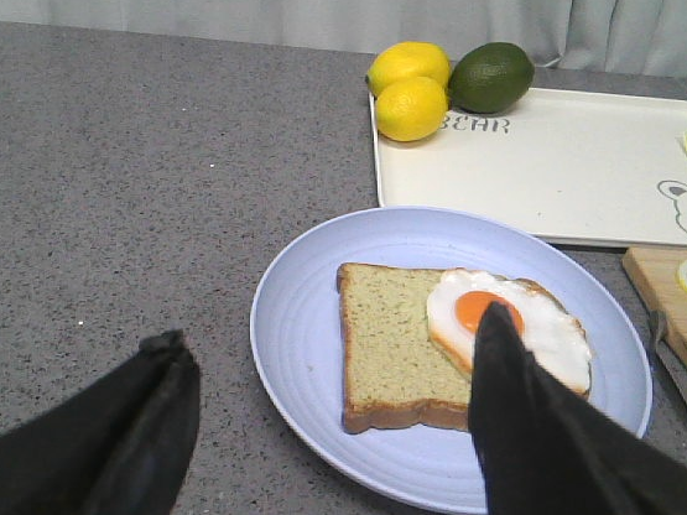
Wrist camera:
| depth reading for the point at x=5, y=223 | 43 centimetres. |
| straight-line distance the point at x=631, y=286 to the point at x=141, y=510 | 42 centimetres. |
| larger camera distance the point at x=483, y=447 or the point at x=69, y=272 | The point at x=69, y=272. |
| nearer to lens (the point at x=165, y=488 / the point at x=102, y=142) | The point at x=165, y=488. |
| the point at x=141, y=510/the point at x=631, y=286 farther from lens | The point at x=631, y=286. |
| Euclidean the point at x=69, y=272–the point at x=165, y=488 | 34 centimetres. |
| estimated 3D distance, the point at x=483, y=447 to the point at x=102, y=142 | 49 centimetres. |
